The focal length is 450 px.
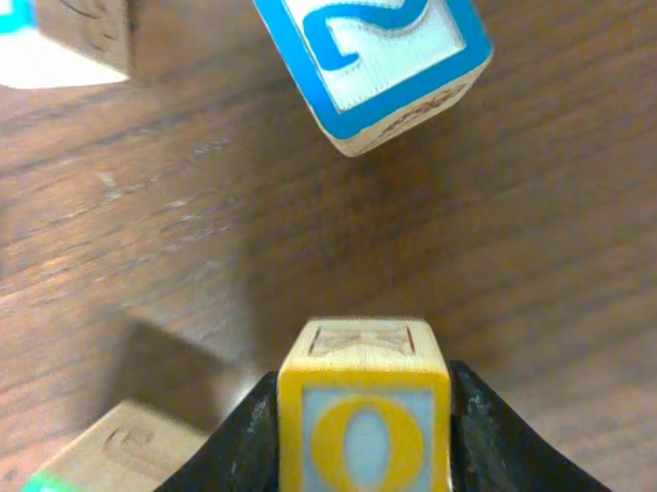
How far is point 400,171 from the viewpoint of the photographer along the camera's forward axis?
10.3 cm

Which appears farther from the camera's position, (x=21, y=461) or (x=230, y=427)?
(x=21, y=461)

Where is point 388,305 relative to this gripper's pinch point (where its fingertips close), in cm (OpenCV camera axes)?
(0.9, -2.0, 1.1)

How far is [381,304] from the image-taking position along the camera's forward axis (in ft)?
0.35

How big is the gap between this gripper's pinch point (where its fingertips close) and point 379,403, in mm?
20

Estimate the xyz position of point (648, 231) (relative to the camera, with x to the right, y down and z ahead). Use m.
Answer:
(0.074, -0.003, 0.098)

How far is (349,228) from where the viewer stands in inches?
4.15

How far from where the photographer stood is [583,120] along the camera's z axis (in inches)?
3.84

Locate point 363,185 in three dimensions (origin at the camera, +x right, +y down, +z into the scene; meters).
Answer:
(0.008, -0.014, 0.104)

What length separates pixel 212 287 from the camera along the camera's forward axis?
0.11 metres

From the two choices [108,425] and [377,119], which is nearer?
[377,119]

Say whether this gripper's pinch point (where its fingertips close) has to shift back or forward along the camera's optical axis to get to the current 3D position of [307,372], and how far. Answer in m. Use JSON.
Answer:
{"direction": "back", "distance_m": 0.018}

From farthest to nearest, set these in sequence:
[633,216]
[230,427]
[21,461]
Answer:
[21,461] > [633,216] > [230,427]

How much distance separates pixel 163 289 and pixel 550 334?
9.5 centimetres

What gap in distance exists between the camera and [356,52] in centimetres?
7.2

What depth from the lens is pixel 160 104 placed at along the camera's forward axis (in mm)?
107

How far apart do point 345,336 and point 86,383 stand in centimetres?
7.1

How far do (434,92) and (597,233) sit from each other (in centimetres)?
5.8

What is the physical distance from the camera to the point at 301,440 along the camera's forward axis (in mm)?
78

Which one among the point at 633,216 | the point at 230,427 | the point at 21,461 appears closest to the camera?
the point at 230,427

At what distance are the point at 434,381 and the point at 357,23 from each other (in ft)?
0.20

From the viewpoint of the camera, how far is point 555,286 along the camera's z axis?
10.2cm

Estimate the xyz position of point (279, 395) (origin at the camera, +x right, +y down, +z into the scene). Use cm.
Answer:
(-0.8, 2.6, 7.8)

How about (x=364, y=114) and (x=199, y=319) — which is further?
(x=199, y=319)

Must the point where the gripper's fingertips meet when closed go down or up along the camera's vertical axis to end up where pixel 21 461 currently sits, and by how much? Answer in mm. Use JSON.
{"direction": "down", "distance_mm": 22}

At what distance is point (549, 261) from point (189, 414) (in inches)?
3.78
